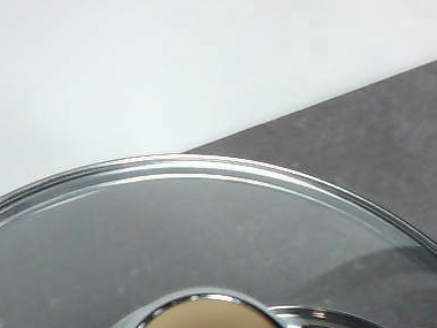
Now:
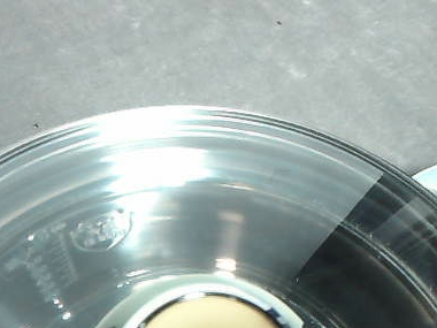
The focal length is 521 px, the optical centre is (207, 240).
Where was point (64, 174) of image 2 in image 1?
hidden
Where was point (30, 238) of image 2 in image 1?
out of view
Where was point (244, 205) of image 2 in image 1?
out of view
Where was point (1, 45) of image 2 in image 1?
[168, 255]
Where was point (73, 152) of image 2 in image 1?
hidden
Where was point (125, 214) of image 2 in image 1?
out of view
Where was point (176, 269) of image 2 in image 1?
out of view
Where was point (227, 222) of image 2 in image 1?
out of view
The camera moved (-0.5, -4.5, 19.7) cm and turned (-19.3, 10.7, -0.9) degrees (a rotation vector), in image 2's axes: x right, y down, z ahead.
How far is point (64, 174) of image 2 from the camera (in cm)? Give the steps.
Same point in image 1: hidden, so can't triangulate
Depth by eye ≈ 19.6 cm
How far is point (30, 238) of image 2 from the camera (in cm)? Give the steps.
Same point in image 1: out of view, so can't triangulate
Depth by eye ≈ 19.5 cm
